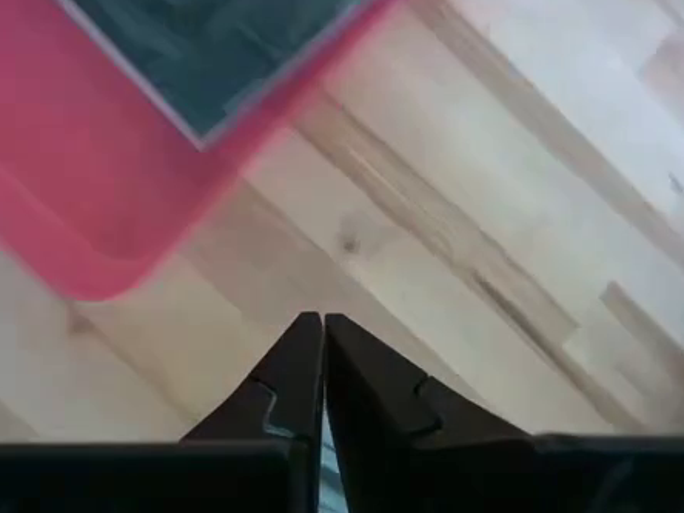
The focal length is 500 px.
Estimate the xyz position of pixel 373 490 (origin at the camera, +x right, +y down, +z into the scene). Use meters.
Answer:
(0.004, 0.033, 0.072)

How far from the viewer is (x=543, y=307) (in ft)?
0.820

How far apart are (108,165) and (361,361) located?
165 mm

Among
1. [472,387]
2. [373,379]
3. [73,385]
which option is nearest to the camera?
[373,379]

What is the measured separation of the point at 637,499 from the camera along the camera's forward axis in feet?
0.123

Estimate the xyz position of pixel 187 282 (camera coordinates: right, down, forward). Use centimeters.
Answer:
(-6.6, 1.1, 20.7)

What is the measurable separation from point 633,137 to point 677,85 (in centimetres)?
3.9

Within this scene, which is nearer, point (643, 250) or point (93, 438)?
point (93, 438)

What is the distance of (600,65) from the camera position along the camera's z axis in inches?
10.42

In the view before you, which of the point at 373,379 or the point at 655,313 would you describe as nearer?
the point at 373,379

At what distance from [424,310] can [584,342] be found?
0.083 m

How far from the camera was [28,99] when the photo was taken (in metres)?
0.193

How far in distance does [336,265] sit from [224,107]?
0.085m

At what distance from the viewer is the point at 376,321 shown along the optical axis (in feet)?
0.749

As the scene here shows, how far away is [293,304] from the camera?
0.219 meters

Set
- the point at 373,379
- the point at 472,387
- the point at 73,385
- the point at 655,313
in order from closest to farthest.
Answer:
the point at 373,379, the point at 73,385, the point at 472,387, the point at 655,313

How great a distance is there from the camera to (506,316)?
0.245 metres

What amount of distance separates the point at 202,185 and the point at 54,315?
8.1 cm

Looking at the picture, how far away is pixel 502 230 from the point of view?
246 millimetres

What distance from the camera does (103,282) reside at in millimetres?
198

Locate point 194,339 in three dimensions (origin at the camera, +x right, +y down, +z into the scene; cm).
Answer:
(-6.2, 3.5, 20.7)

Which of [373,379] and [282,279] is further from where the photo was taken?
[282,279]

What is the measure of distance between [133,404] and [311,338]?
0.470 ft
